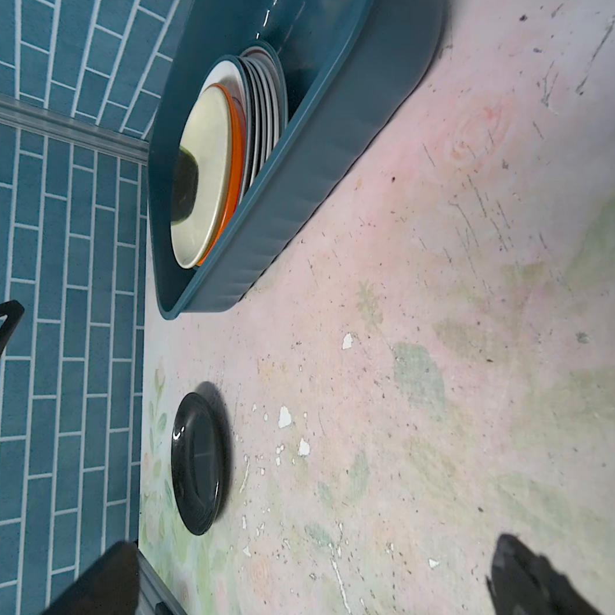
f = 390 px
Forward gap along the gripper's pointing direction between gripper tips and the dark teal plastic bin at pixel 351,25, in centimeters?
16.3 centimeters

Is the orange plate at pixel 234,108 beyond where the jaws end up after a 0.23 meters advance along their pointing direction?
yep

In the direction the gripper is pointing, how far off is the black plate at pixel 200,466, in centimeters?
29.2 centimeters

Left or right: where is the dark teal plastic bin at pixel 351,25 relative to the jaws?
right

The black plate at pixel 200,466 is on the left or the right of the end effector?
left

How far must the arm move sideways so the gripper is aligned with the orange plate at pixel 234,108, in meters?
0.055 meters to the left

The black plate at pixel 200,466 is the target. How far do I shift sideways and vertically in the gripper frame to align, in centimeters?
12.4 centimeters to the left; 25.6 centimeters down

